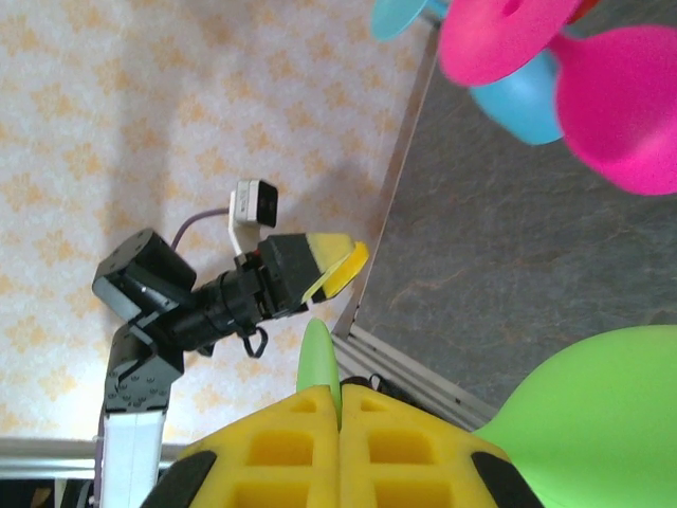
**How far away from the viewer does the spot at pixel [146, 182] sit?**
69.1 cm.

**How far away from the viewer does the spot at pixel [656, 406] sit?**
10.9 cm.

**How far away from the viewer does the bowl at [598, 407] sit?**
11.4 cm.

**How far away from the viewer does the spot at pixel [143, 397] sit?**
38.6 cm.

**How far away from the viewer does the spot at pixel [201, 49] sit?**
70.3 cm.

